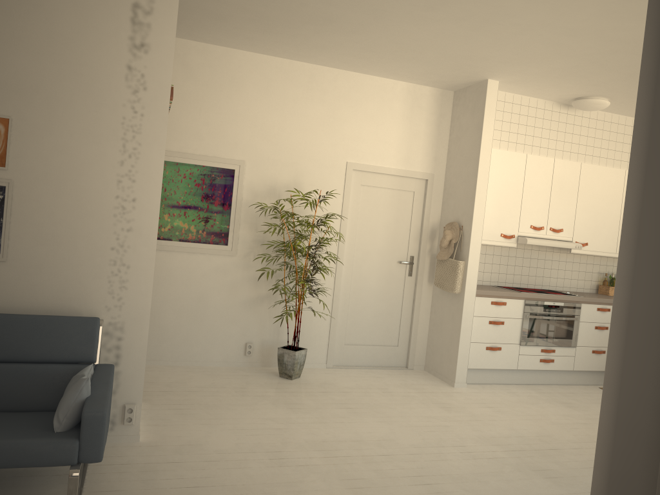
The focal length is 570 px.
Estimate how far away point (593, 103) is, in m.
5.626
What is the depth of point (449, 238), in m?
5.546
